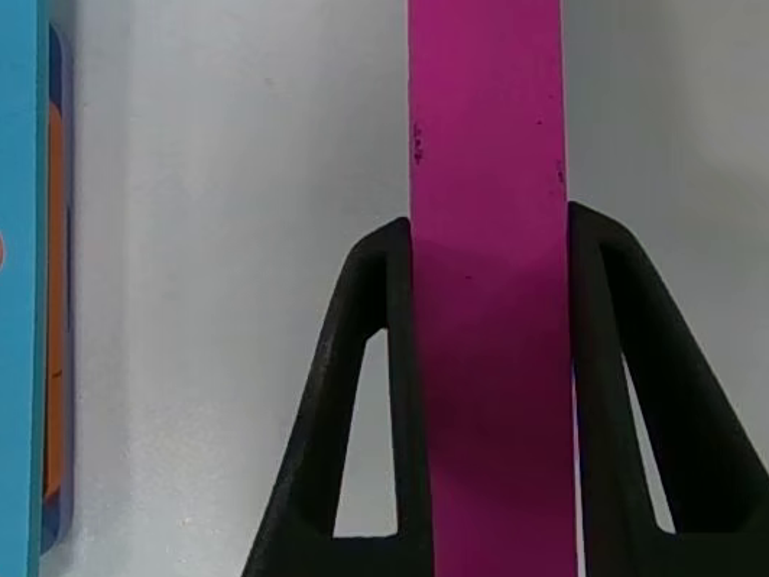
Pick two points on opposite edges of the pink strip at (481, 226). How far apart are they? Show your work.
Real span ~ 2.0 cm
Opposite edges: (411, 229), (569, 224)
Apparent span = sqrt((569 - 411)**2 + (229 - 224)**2) = 158 px
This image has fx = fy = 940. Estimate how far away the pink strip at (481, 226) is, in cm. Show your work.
Distance from the camera = focal length * real span / apparent span = 940 * 2.0 / 158 = 11.9 cm
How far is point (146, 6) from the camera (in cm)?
14.6
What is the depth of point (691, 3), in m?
0.135
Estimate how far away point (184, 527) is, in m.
0.150
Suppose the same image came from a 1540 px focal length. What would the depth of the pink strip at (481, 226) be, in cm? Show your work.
Distance from the camera = focal length * real span / apparent span = 1540 * 2.0 / 158 = 19.5 cm
